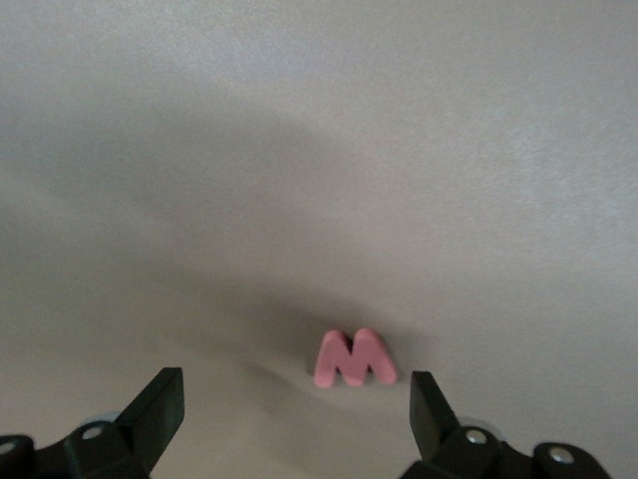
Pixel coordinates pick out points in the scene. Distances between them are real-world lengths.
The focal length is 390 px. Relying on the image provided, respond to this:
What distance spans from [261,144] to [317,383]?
4.15 inches

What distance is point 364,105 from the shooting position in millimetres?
150

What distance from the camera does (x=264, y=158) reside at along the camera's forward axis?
158 millimetres

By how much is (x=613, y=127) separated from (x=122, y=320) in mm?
222

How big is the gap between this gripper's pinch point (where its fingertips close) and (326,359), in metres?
0.017

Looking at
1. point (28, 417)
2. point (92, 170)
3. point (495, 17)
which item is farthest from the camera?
point (28, 417)

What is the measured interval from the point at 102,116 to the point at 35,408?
15.4 centimetres

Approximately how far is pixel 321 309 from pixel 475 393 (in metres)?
0.079

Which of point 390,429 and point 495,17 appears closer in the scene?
point 495,17

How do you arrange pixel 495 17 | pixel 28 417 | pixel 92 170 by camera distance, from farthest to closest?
1. pixel 28 417
2. pixel 92 170
3. pixel 495 17

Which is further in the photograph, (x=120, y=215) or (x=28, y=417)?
(x=28, y=417)

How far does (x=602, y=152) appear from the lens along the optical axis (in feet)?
0.475

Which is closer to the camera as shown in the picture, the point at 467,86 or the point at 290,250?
the point at 467,86

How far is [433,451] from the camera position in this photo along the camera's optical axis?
0.381ft

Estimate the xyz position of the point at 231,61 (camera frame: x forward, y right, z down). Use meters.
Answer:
(0.151, -0.036, -0.072)

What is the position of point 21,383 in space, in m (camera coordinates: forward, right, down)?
(0.196, -0.153, 0.071)

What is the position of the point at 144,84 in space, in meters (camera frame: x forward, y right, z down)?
(0.156, -0.073, -0.065)

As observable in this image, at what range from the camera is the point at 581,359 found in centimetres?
16.3

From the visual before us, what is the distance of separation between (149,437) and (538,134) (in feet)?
0.567

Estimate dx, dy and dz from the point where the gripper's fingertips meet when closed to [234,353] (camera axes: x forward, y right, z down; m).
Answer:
(0.015, -0.030, -0.011)

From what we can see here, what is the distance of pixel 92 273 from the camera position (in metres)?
0.178

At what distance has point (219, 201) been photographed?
16.4 centimetres

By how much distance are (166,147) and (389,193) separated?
9.4 cm

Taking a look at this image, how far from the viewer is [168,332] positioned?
0.593 feet

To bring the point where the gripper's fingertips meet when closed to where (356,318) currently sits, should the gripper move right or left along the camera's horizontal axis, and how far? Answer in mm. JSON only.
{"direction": "right", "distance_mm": 25}

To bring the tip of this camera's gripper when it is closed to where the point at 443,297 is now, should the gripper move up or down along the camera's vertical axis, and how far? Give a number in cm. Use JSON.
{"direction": "up", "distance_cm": 3.9}

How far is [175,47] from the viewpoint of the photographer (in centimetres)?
15.2
